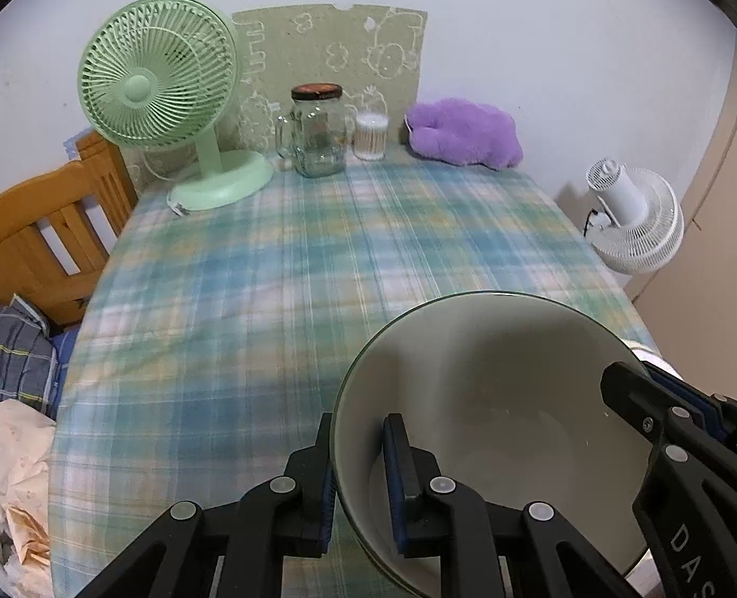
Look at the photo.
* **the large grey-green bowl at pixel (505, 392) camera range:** 136 millimetres
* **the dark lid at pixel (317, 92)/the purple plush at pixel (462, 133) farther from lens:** The purple plush
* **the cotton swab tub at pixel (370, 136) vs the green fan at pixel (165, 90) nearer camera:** The green fan
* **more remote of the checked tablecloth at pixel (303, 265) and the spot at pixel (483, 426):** The checked tablecloth at pixel (303, 265)
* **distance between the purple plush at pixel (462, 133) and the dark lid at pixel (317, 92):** 260 millimetres
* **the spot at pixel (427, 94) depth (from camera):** 510 millimetres
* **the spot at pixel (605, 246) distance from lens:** 616 millimetres
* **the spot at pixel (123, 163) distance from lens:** 451 millimetres
